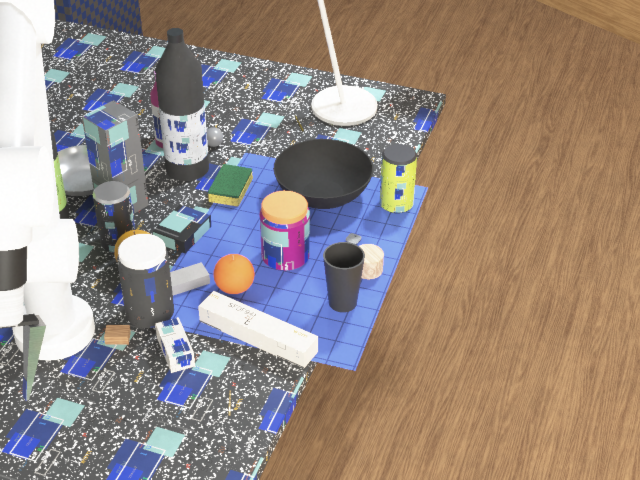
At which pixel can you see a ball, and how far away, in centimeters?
[214,137], 224.7 centimeters

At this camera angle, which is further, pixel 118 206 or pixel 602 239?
pixel 602 239

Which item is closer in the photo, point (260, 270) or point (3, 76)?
point (3, 76)

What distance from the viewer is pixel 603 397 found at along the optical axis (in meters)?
2.702

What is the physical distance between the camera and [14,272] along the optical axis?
4.543 ft

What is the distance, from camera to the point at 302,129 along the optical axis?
2.316 metres

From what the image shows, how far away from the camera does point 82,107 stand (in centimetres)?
238.5

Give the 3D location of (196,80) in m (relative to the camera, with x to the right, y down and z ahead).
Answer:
(-0.232, -0.300, 2.054)

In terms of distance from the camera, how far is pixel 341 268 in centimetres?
181.8

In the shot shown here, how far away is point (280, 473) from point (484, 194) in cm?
120.9

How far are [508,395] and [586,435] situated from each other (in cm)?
21.1

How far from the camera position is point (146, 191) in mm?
2099

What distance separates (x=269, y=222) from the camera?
1.915 meters

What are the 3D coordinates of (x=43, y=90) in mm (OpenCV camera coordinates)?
(-412, -223, 1628)

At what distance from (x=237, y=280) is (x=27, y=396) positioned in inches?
19.65

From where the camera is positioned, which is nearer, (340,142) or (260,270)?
(260,270)

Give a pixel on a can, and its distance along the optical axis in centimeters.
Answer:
(113, 212), 194.8 centimeters

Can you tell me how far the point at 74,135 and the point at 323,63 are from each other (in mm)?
1743

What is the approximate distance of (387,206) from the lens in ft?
6.883
